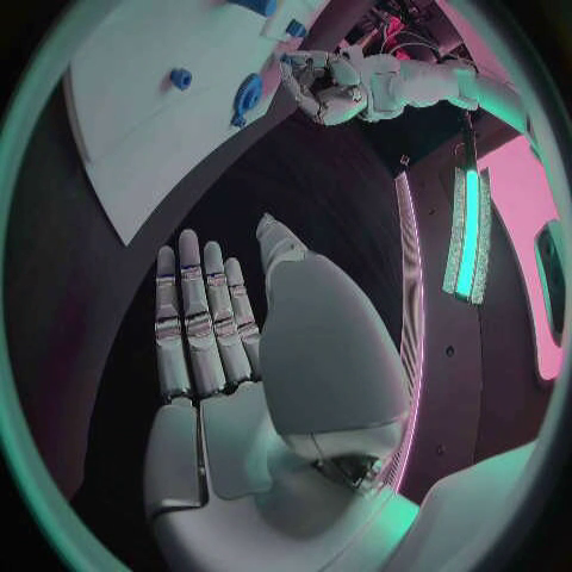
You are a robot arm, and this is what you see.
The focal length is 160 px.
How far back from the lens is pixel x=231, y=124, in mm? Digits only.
223

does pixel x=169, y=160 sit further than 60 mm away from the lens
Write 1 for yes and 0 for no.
1

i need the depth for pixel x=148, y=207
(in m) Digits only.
0.155

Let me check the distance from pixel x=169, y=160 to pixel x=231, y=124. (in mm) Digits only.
141

